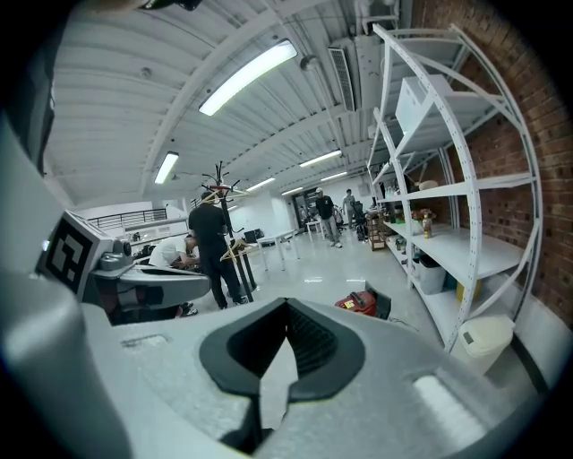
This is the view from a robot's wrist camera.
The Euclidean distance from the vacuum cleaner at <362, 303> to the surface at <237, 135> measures 3.1 m.
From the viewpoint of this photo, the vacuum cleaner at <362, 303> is 0.7 m away.
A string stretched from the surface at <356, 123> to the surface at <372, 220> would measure 2.3 m.
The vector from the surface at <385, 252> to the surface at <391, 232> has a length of 0.5 m.
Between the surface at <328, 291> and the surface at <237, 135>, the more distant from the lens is the surface at <237, 135>.
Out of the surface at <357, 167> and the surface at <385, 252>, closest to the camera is the surface at <385, 252>.
